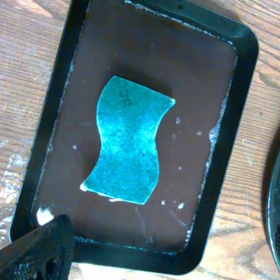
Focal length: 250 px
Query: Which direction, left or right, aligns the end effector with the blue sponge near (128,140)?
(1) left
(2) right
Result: 1
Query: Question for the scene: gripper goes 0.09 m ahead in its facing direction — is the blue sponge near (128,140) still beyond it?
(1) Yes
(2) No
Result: 1
